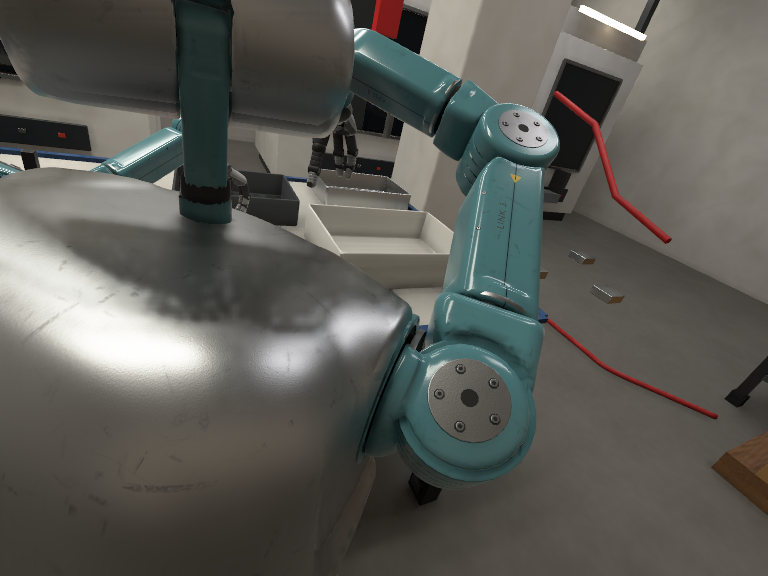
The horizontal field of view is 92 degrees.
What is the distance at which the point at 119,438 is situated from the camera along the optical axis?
142mm

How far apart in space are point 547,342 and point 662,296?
2.269 meters

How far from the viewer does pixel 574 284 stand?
370.6 cm

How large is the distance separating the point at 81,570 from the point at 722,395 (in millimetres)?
3501

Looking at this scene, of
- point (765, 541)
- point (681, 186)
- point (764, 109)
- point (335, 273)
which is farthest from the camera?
point (681, 186)

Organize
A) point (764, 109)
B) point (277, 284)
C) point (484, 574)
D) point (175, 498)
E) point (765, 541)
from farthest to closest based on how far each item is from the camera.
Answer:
point (764, 109) > point (765, 541) > point (484, 574) > point (277, 284) > point (175, 498)

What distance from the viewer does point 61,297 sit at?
0.169 m

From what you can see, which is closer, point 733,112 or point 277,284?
point 277,284

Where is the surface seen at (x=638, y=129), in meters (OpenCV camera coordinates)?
(3.980, -2.479, 5.769)

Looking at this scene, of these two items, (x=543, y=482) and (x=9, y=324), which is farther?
(x=543, y=482)

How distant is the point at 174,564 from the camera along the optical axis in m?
0.143

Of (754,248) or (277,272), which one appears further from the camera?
(754,248)

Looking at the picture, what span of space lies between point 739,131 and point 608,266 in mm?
2544

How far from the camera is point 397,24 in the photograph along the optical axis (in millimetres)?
1990

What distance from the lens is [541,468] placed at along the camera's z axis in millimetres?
1692

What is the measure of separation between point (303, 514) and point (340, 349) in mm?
82

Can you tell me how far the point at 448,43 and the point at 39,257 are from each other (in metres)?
2.744

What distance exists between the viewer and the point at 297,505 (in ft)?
0.550

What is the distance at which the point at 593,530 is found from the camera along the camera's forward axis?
1.488 metres

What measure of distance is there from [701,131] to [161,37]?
689.8cm

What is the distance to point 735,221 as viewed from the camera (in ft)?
15.667

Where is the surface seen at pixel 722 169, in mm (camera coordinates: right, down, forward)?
(4473, -1566, 4874)

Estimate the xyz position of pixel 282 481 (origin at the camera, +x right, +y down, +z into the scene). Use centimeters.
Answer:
(-4.4, 8.4, 16.1)
